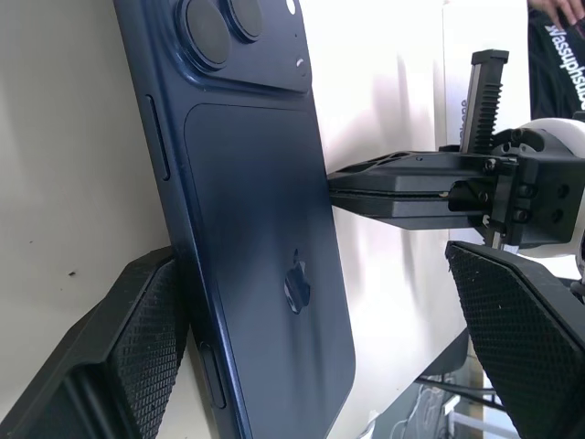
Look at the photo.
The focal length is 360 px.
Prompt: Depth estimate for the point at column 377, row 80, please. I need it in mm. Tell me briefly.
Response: It's 197 mm away.

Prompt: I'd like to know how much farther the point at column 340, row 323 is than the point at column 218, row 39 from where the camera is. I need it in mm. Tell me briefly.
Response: 57 mm farther.

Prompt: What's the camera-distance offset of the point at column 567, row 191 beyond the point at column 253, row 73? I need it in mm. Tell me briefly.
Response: It's 39 mm farther away.

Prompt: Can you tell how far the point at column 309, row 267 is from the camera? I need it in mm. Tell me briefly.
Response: 124 mm, roughly.

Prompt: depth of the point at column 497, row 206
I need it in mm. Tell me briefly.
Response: Looks like 149 mm.

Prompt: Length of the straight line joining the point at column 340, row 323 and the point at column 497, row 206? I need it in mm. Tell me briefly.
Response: approx 82 mm

